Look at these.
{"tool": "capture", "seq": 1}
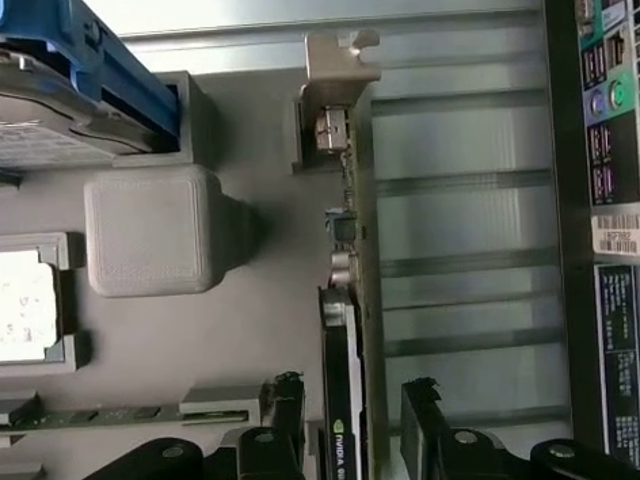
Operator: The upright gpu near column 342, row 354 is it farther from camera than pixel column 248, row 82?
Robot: no
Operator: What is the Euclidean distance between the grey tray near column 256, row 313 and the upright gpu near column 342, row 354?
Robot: Somewhere around 86 mm.
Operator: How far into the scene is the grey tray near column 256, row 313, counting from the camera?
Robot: Its depth is about 260 mm.
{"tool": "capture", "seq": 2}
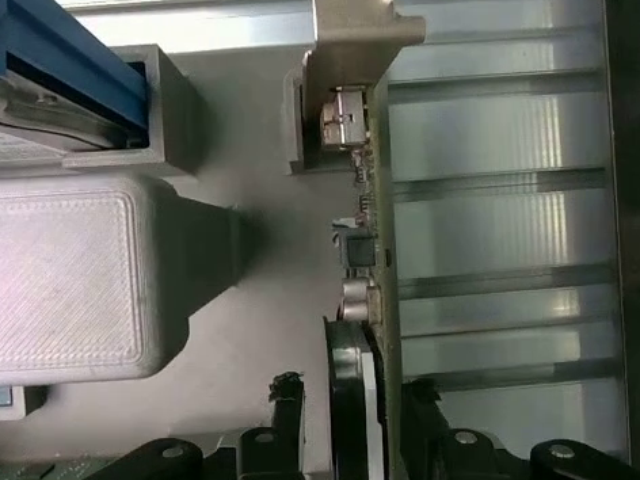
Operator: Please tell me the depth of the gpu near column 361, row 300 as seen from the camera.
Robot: It's about 144 mm away.
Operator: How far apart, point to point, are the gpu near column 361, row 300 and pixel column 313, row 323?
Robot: That's roughly 73 mm.
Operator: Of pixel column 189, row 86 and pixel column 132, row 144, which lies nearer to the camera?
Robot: pixel column 132, row 144
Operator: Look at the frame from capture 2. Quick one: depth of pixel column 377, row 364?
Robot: It's roughly 139 mm from the lens.
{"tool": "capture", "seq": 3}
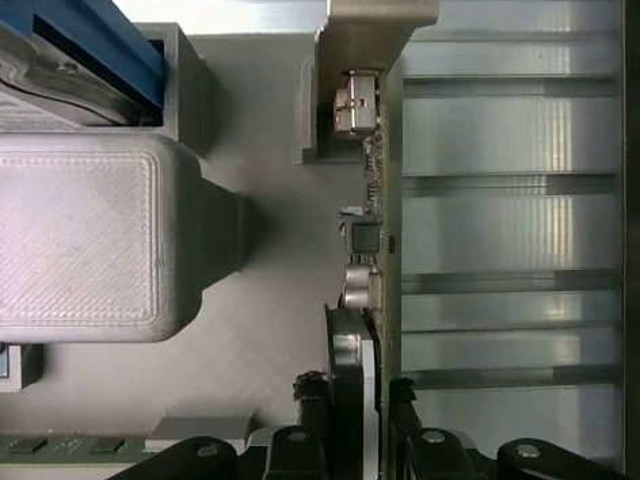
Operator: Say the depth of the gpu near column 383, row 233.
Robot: Around 142 mm.
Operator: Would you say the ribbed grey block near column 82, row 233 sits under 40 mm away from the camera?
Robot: no
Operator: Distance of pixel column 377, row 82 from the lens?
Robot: Roughly 139 mm.
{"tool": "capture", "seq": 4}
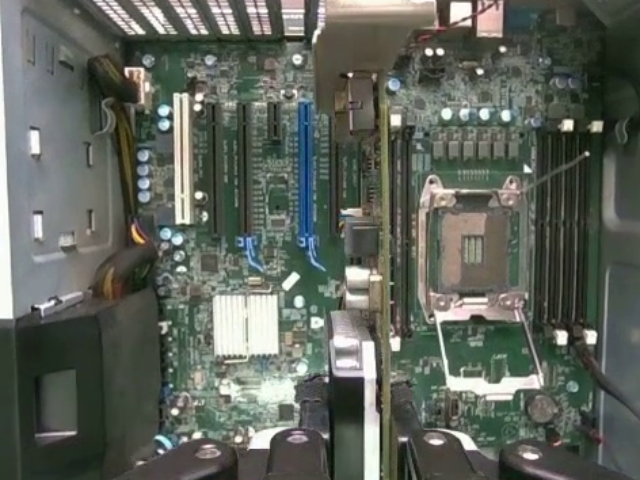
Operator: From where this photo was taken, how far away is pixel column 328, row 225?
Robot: It's about 369 mm away.
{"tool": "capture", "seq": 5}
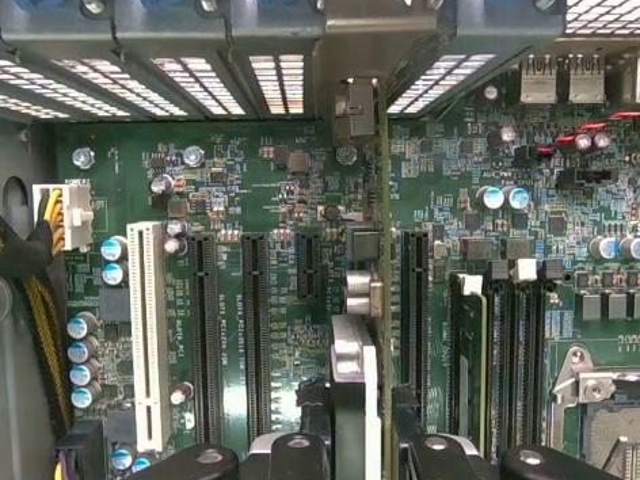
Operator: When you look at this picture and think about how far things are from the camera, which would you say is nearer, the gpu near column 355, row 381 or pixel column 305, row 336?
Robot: I'd say the gpu near column 355, row 381.
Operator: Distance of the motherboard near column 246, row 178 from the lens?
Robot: Looks like 207 mm.
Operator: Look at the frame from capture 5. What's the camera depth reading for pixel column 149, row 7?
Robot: The camera is 94 mm from pixel column 149, row 7.
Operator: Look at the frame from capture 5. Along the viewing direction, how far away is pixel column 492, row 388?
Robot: Around 214 mm.
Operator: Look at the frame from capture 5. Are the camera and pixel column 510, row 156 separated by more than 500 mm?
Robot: no
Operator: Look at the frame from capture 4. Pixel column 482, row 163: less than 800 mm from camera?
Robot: yes
